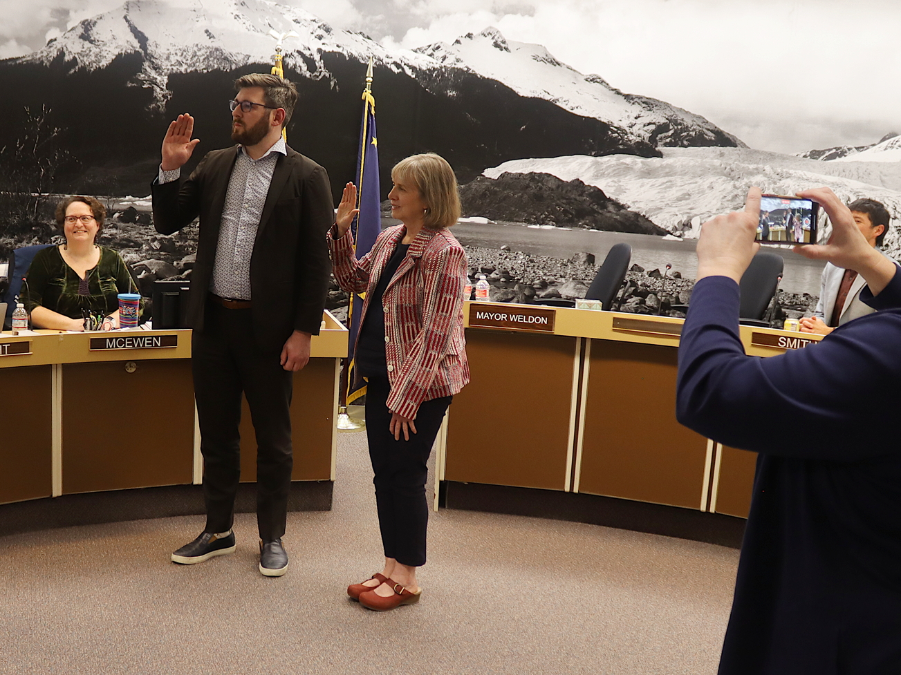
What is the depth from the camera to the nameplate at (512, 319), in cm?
400.4
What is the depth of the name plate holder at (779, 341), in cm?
365.2
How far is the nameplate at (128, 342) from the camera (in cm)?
370.3
